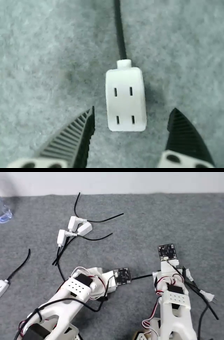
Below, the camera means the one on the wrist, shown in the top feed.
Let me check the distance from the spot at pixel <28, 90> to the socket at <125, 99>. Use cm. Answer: I get 11.2 centimetres.
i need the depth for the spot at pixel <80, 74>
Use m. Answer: Looks like 0.150 metres.
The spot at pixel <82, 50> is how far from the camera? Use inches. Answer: Approximately 5.7 inches.
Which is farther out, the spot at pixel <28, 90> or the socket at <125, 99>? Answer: The spot at pixel <28, 90> is farther.
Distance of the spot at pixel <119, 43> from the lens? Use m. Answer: Depth: 0.136 metres.
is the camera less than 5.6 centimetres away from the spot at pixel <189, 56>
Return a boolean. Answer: false
